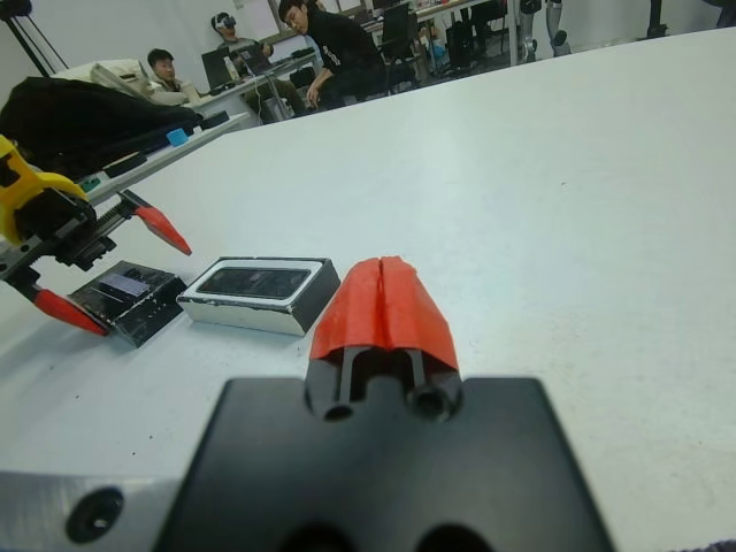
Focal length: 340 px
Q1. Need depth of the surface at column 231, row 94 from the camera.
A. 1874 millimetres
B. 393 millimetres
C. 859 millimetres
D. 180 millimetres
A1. A. 1874 millimetres

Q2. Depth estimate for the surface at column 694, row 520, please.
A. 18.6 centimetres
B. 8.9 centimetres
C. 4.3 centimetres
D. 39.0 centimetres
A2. B. 8.9 centimetres

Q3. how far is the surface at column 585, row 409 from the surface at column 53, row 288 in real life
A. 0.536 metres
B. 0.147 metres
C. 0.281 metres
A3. A. 0.536 metres

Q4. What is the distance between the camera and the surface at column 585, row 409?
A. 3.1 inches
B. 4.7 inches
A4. B. 4.7 inches

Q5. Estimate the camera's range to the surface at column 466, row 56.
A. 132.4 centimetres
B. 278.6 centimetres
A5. B. 278.6 centimetres

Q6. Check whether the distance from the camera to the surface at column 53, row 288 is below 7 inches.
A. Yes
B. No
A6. B. No

